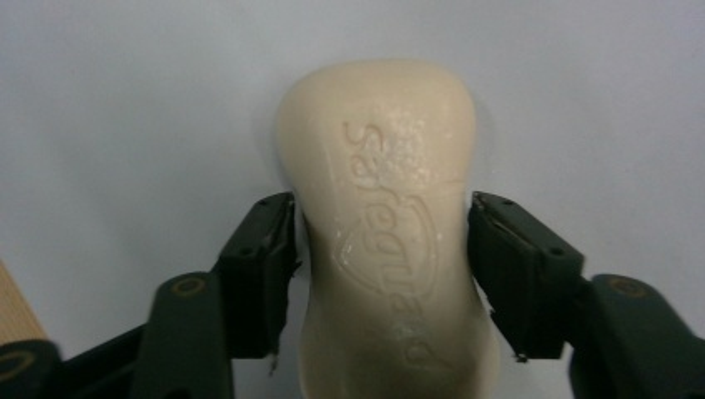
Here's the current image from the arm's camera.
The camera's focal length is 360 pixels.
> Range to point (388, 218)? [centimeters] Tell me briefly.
7.6 centimeters, roughly.
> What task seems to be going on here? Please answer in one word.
Grasping
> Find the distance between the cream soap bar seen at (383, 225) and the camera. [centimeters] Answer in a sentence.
Its depth is about 7.6 centimeters.
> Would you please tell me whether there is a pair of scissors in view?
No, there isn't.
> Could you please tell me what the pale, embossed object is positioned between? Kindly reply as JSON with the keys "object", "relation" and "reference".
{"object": "cream soap bar", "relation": "between", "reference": "black gripper fingers"}
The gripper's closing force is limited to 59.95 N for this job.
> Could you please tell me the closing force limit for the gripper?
59.95 N
